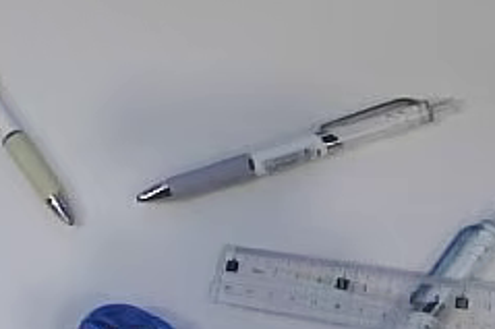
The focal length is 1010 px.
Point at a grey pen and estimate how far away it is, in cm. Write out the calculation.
Pixel: (394, 116)
Endpoints: (137, 198), (451, 99)
Size in pixels = √((451 − 137)² + (198 − 99)²) = 329 px
Real size ≈ 15.0 cm
Distance from the camera = focal length × real size / size in pixels = 1010 × 15.0 / 329 = 46.0 cm
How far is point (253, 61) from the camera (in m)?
0.487
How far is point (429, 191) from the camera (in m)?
0.452
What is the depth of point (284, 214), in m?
0.460
